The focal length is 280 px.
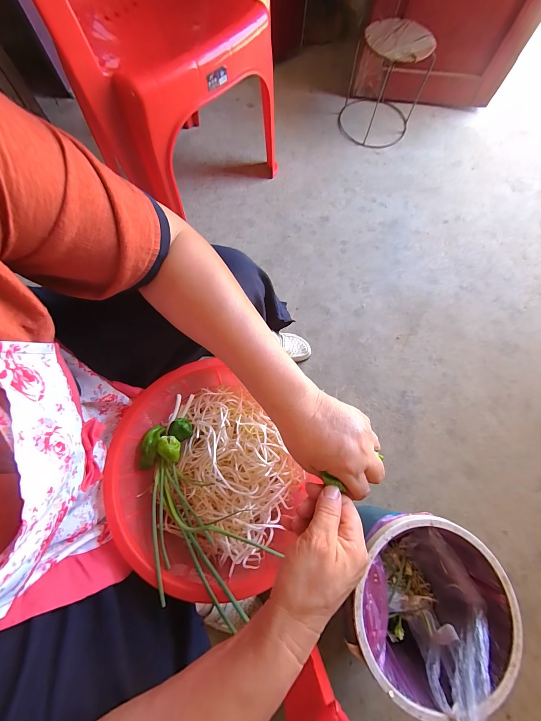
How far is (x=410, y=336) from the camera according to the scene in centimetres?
87.7

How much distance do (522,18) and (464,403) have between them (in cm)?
125.6

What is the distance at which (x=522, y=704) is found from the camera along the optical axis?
0.61m

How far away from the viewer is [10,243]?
18.0 cm

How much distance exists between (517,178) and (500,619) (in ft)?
4.53

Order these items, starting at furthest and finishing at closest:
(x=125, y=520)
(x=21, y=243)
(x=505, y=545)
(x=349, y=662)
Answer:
(x=505, y=545)
(x=349, y=662)
(x=125, y=520)
(x=21, y=243)

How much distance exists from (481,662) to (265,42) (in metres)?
1.32

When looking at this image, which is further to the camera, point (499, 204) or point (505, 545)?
point (499, 204)

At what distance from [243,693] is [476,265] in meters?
1.18

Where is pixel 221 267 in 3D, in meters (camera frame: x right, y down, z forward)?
(-0.051, -0.097, 0.294)

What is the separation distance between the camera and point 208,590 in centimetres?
34.5

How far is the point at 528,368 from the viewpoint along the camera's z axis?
844 millimetres

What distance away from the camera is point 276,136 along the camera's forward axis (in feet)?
3.55

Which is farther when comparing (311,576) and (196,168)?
(196,168)

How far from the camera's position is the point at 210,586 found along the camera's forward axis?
349 mm

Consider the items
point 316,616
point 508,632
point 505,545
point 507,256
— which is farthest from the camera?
point 507,256

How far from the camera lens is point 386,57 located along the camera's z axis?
0.88m

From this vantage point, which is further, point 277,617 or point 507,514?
point 507,514

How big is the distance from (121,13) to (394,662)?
1449 mm

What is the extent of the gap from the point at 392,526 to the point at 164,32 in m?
1.20

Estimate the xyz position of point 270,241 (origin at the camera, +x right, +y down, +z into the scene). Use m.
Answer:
(-0.001, -0.396, 0.937)

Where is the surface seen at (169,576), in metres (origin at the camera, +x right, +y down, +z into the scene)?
(-0.126, 0.270, 0.351)

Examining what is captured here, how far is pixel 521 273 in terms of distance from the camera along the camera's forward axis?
0.95m
